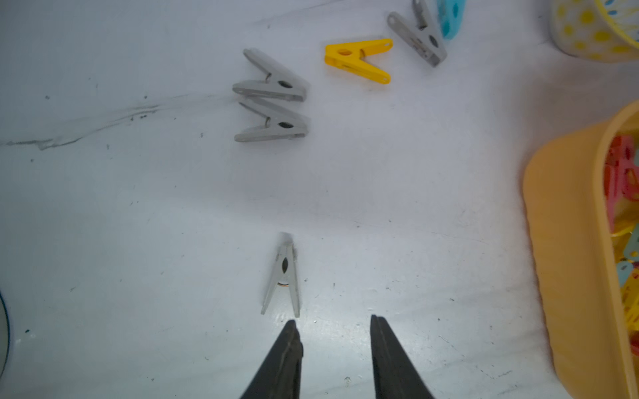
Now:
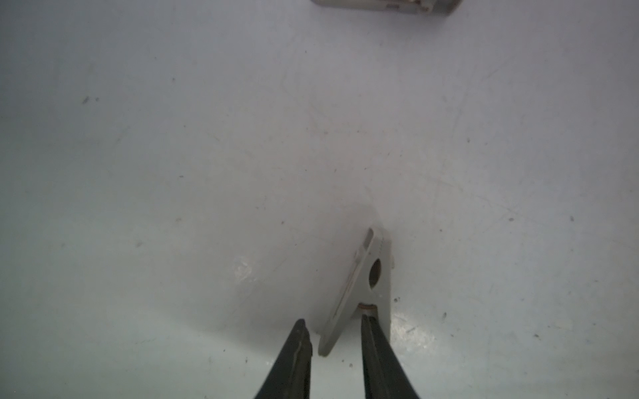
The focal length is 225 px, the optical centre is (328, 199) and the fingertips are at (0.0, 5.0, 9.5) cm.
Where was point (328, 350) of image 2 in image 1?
[264, 311]
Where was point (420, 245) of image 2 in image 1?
[311, 248]
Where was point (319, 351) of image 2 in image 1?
[261, 313]
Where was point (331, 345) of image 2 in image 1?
[266, 307]
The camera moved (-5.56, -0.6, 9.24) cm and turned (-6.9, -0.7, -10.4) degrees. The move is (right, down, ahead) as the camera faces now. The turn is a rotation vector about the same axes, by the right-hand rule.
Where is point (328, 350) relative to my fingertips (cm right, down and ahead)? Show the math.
Same point in image 1: (264, 311)
Lens distortion: small
Corrected for the turn = (264, 311) rotated by (6.9, 0.7, 10.4) degrees = (254, 267)
Shift in y = 267 - 350 = -83 px
Pixels from centre = 267 - 199 = 68 px
Depth = (focal length × move down - pixels from centre × move ahead) / shift = (225 × (-0.6) - 68 × 9.24) / (-83) = (-135 - 628.32) / (-83) = -763.32 / (-83) = 9.2 cm
Right of the camera ≈ 0.0 cm
Down from the camera ≈ 5.8 cm
Offset = (right, down, depth) - fingertips = (0.0, 5.8, 9.2) - (0.0, 5.0, 9.5) = (0.0, 0.8, -0.3) cm
If I closed now, would that point be between the fingertips? yes
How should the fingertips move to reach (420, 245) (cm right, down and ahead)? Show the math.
Same point in image 1: (311, 248)
Lens distortion: small
Corrected for the turn = (311, 248) rotated by (6.9, 0.7, 10.4) degrees = (308, 217)
Shift in x = 308 - 420 = -112 px
Pixels from centre = 308 - 328 = -20 px
Depth = (focal length × move right - pixels from centre × move ahead) / shift = (225 × (-5.56) - (-20) × 9.24) / (-112) = (-1251 - (-184.8)) / (-112) = -1066.2 / (-112) = 9.5 cm
Right of the camera = (x - centre x) × depth / focal length = (420 - 328) × 9.5 / 225 = 3.9 cm
Down from the camera = (y - centre y) × depth / focal length = (245 - 199) × 9.5 / 225 = 1.9 cm
Offset = (right, down, depth) - fingertips = (3.9, 1.9, 9.5) - (0.0, 5.0, 9.5) = (3.9, -3.1, 0.0) cm
If I closed now, would that point be between the fingertips? no
